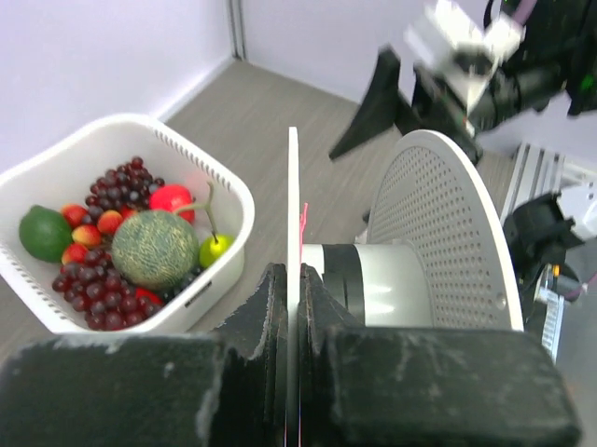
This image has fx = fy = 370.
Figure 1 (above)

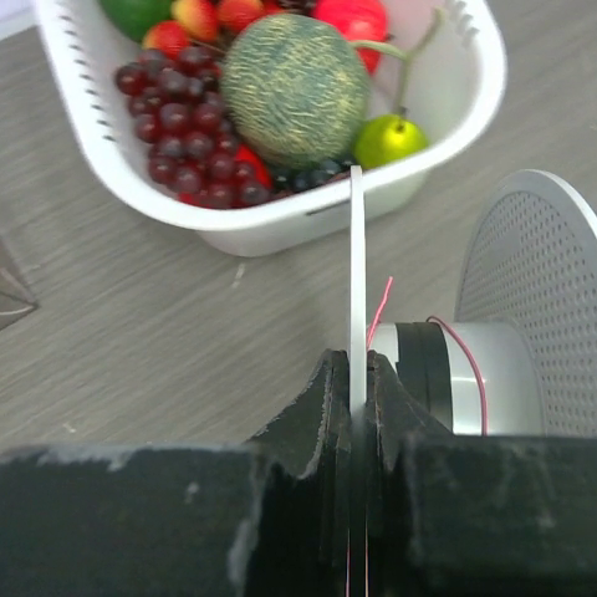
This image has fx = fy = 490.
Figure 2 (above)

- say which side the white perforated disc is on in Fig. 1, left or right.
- Right.
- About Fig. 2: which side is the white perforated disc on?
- Right.
